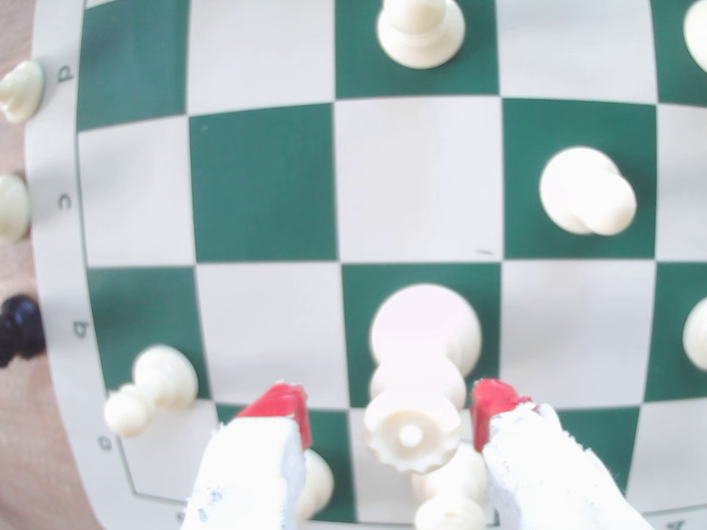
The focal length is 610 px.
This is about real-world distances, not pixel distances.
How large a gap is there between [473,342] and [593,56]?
72 millimetres

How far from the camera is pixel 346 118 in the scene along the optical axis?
5.28 inches

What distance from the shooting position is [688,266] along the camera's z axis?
0.415 feet

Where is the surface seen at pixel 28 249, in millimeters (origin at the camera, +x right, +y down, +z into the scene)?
(-102, -6, 158)

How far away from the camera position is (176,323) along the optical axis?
15.2cm

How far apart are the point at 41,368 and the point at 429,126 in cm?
13.9

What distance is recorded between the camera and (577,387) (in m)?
0.138

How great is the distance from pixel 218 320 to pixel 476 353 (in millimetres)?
64

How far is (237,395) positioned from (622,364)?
98mm

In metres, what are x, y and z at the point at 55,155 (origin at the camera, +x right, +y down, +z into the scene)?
(-0.087, -0.032, 0.149)

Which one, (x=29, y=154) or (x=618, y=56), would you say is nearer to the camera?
(x=618, y=56)

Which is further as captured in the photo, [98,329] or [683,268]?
[98,329]

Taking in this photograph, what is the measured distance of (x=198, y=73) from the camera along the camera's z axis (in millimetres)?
138

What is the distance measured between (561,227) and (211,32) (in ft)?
0.316

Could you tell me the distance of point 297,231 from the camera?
14.1 centimetres

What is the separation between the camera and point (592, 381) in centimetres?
13.7

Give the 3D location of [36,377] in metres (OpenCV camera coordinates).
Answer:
(-0.106, 0.036, 0.167)

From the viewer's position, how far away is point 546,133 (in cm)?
12.7

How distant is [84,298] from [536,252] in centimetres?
12.2

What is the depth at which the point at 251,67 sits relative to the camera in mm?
135

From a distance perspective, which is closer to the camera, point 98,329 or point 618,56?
point 618,56
